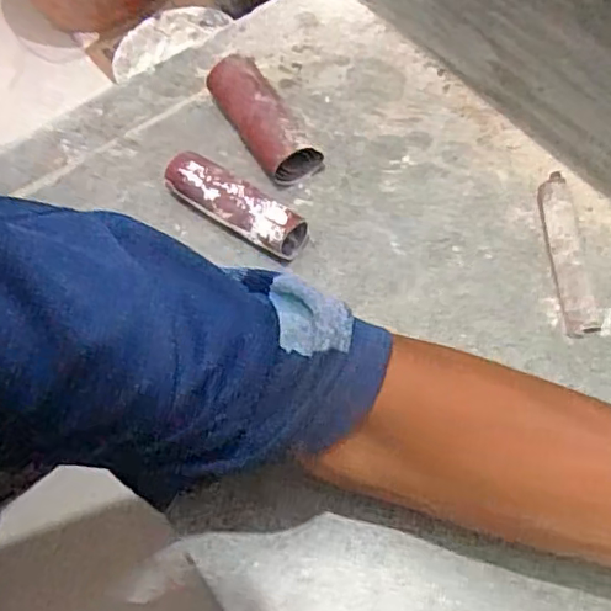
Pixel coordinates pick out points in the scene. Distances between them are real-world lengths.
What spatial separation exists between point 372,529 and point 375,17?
0.384m

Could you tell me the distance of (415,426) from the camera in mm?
283

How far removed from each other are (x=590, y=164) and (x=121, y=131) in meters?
0.316

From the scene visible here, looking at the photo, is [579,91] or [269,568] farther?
[579,91]

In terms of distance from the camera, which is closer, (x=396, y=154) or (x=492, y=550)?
(x=492, y=550)

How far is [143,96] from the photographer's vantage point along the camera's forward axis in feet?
1.727

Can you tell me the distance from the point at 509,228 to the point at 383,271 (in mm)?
83

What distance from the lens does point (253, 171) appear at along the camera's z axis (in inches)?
18.55

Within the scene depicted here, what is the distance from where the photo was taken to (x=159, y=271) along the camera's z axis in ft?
0.895

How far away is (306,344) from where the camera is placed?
0.280m

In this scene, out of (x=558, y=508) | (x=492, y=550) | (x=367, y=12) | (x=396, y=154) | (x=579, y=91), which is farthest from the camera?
(x=367, y=12)

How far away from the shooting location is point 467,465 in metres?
0.280

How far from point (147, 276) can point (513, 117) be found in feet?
1.005

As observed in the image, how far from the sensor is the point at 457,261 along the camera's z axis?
427 mm

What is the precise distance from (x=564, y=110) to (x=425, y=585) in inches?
11.05

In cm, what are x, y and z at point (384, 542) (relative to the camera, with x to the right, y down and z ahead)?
(3.9, 11.4, 35.0)

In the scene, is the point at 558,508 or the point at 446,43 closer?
the point at 558,508

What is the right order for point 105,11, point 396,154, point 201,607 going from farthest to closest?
point 105,11 > point 201,607 > point 396,154

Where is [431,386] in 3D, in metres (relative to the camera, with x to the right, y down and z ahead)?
(0.050, 0.032, 0.282)

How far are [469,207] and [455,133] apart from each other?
0.207 ft

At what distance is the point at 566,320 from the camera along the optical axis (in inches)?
15.63

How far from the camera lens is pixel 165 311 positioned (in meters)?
0.266

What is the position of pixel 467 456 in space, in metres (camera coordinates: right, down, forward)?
(0.063, 0.059, 0.280)
